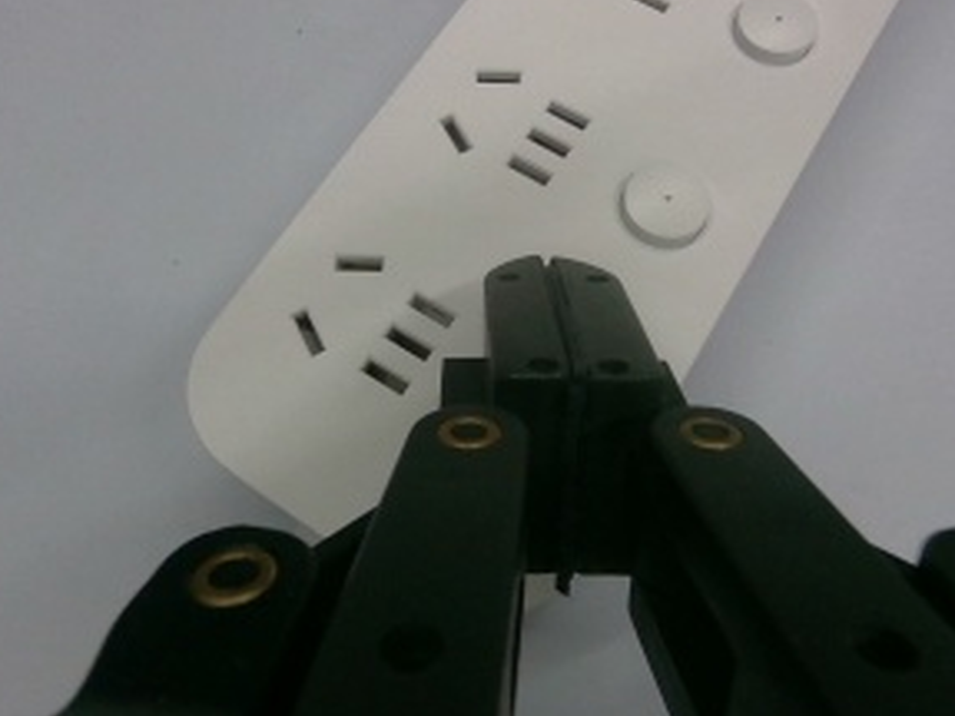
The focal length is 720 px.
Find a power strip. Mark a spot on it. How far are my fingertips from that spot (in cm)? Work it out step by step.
Where the fingertips would meet: at (558, 371), depth ≈ 11.2 cm
Power strip: at (522, 210), depth ≈ 11.8 cm
Ahead = object depth − fingertip depth = 11.8 − 11.2 = 0.6 cm
Right of the fingertips ≈ -0.5 cm
Down from the fingertips ≈ -2.6 cm
Total distance = √(ahead² + right² + down²) = √(0.6² + (-0.5)² + (-2.6)²) = 2.7 cm
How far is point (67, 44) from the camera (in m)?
0.166
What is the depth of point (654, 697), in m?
0.123
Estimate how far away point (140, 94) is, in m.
0.162
